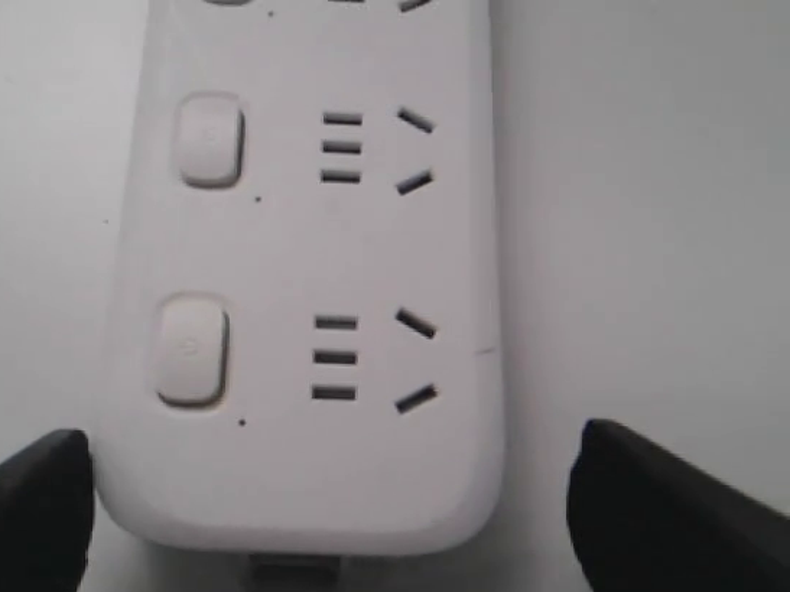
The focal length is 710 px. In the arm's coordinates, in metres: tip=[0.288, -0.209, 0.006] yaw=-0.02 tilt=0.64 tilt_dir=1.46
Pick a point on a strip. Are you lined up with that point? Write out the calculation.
Strip: pixel (312, 289)
Spot straight below the gripper: (335, 504)
Offset right in the picture: about -0.005 m
Offset up in the picture: about 0.038 m
Picture right, in the arm's axes = (cos(yaw), sin(yaw)) = (cos(-0.02), sin(-0.02)) = (1.000, -0.020)
Picture up, in the arm's axes = (-sin(yaw), cos(yaw)) = (0.020, 1.000)
Move = offset right * picture right + offset up * picture up = -0.005 * (1.000, -0.020) + 0.038 * (0.020, 1.000) = (-0.004, 0.038) m
New position = tip + move = (0.288, -0.209) + (-0.004, 0.038) = (0.284, -0.171) m
Distance to move = sqrt((-0.004)^2 + 0.038^2) = 0.038 m
Lined up (within 0.02 m)? 0.038 >= 0.02, so no
